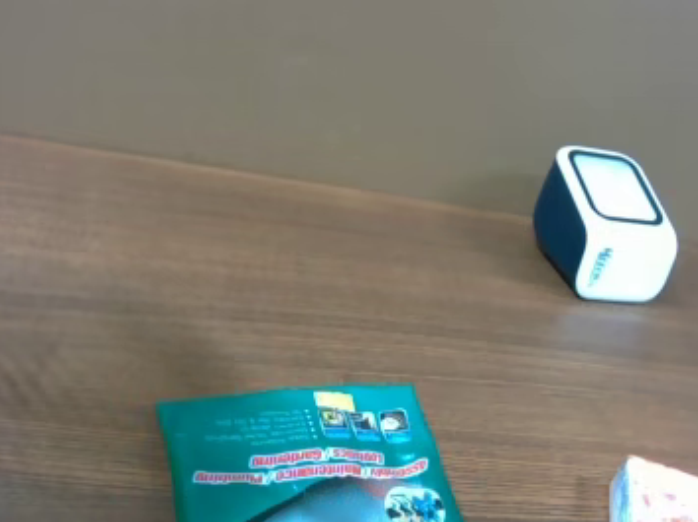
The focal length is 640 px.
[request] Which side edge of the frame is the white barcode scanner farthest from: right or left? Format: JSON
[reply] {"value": "left"}
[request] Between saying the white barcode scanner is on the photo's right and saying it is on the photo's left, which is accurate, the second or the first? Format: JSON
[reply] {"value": "the first"}
